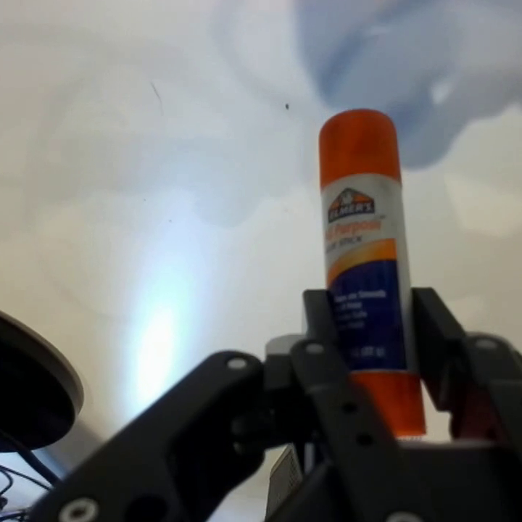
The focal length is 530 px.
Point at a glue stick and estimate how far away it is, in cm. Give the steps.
Location: (358, 143)
Edges: (327, 278), (408, 270)
Apparent size = √((408 − 327)² + (278 − 270)²) = 81 px
True size ≈ 2.5 cm
Distance = focal length × true size / apparent size = 530 × 2.5 / 81 = 16.4 cm
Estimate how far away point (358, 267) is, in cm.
16.2
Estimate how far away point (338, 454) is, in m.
0.084
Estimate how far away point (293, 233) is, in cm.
28.4
